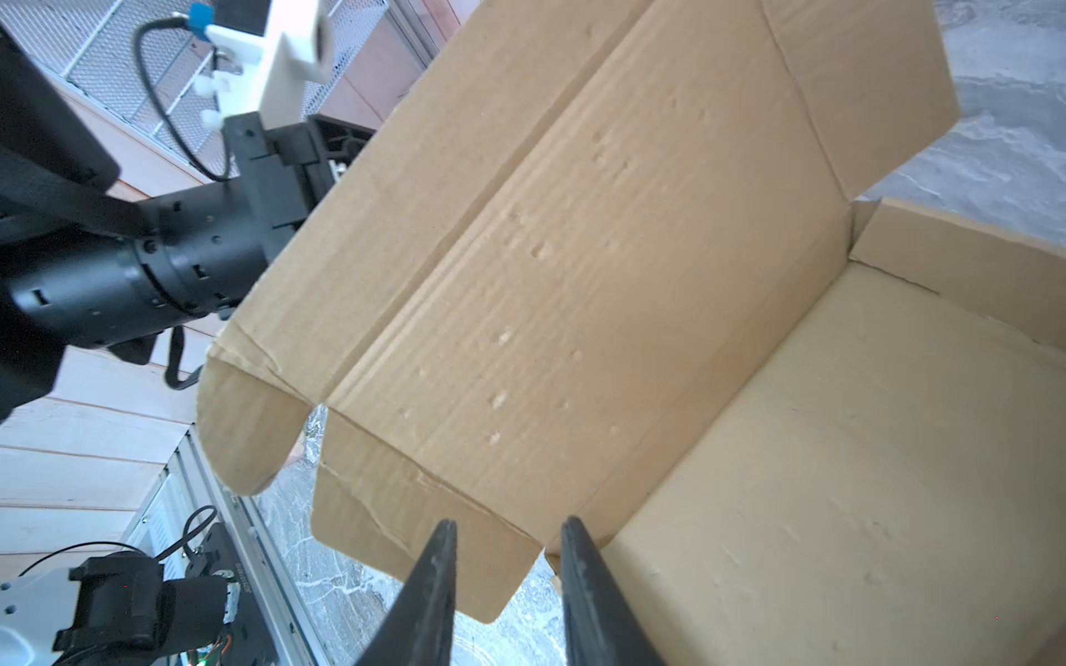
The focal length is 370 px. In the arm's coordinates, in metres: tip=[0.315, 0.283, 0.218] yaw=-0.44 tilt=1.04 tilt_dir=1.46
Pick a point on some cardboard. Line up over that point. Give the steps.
Cardboard: pixel (579, 237)
Where the gripper would land: (650, 535)
Gap right in the image ≈ 0.017 m (measured in the arm's xy plane; from this camera angle, the point appears left of the landing spot)
Gap up in the image ≈ 0.117 m
Image right, in the arm's axes = (cos(yaw), sin(yaw)) = (cos(-0.44), sin(-0.44)) = (0.905, -0.426)
Image up, in the arm's axes = (-sin(yaw), cos(yaw)) = (0.426, 0.905)
Move = gap right · image right + gap up · image up = 0.017 · (0.905, -0.426) + 0.117 · (0.426, 0.905) = (0.065, 0.099) m
Target = tip + move = (0.315, 0.283) + (0.065, 0.099) = (0.380, 0.382) m
Distance to move = √(0.065² + 0.099²) = 0.118 m
Lined up before moving (within 0.02 m)? 0.118 ≥ 0.02, so no
